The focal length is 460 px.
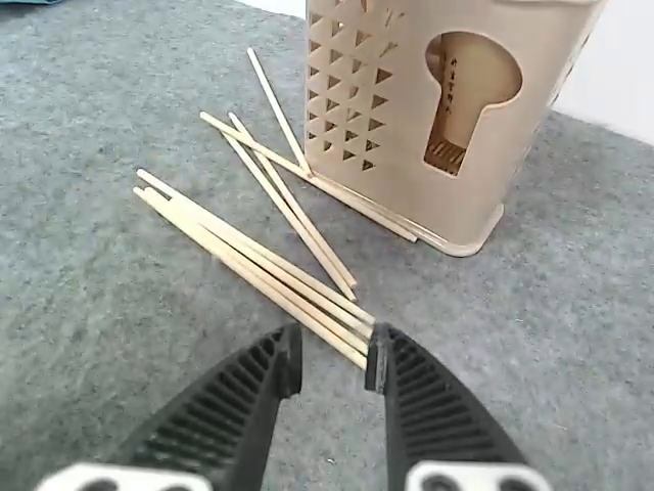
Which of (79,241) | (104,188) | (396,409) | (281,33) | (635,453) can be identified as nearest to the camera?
(396,409)

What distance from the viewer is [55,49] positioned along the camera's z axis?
420mm

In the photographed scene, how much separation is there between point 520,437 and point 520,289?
94 mm

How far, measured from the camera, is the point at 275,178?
1.080 ft

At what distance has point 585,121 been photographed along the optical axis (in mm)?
431

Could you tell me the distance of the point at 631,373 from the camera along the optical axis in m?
0.26

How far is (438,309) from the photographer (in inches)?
10.81

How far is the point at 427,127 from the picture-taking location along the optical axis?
25.5 cm

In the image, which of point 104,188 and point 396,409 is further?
point 104,188

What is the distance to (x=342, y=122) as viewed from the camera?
0.954 ft

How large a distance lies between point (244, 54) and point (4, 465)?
0.38 metres

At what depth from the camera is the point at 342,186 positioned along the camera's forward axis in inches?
12.90

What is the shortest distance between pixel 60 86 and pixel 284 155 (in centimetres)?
20.3

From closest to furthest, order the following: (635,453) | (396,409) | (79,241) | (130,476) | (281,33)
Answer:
(130,476)
(396,409)
(635,453)
(79,241)
(281,33)

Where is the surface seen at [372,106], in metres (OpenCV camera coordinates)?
(0.021, -0.081, 0.269)

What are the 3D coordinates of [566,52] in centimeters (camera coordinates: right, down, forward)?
(9.7, -8.2, 19.6)

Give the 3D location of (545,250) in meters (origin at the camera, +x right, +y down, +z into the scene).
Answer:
(0.142, 0.003, 0.315)

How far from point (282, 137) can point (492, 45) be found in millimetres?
194

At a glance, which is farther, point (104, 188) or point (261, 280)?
point (104, 188)

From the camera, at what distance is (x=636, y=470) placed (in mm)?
224

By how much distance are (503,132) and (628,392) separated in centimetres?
15.8

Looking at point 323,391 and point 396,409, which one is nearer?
point 396,409

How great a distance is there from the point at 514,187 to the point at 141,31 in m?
0.38
